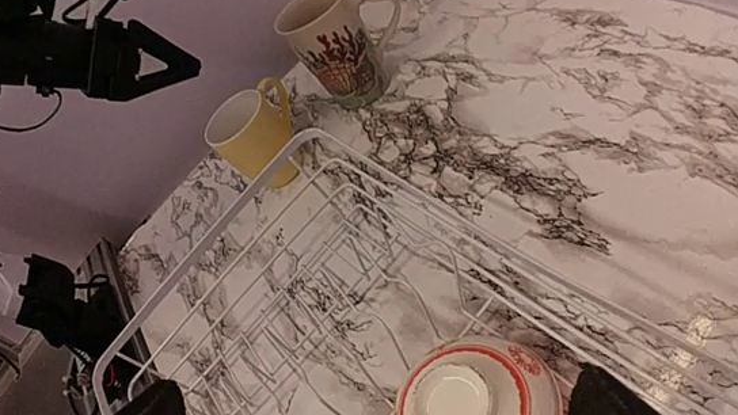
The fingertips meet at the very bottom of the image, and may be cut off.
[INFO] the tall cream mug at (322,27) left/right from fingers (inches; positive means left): 1.9
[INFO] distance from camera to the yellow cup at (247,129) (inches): 18.7
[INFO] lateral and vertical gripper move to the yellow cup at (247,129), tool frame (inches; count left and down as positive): 5.0, 3.1
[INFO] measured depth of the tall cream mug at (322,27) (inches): 18.7
